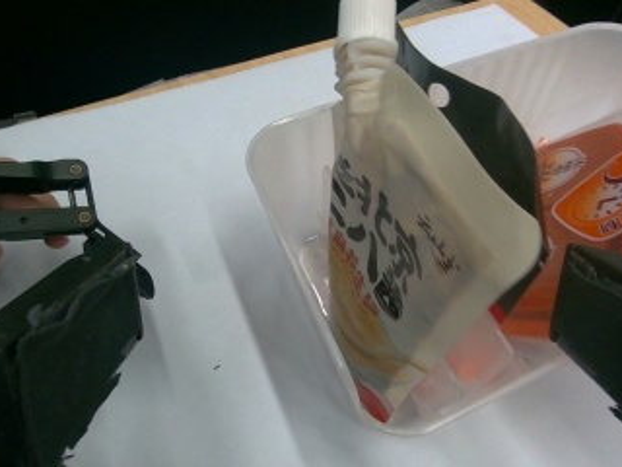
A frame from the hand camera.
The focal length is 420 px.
What is the depth value of the spot at (393, 292)? Reply in plain English. Approximately 0.132m.
Does the cream spout pouch at (413, 242) sit beyond the 0.14m mark from the camera? (Y/N) N
Looking at this photo, is the spot at (574, 139) or the spot at (576, 20) farther from where the picture was taken? Reply in plain English. The spot at (576, 20) is more distant.
From where this photo was taken, how far away is the spot at (564, 39)? Reply in plain English. Maybe 0.243m.
Say the depth of the spot at (354, 275). Reply in plain English. Its depth is about 0.155m.
For this image, determine the depth of the spot at (154, 300). Reply in plain English. I'd say 0.254m.
From where this photo was taken, how far away is the spot at (14, 137)? Reply in plain English. Estimated at 0.338m.
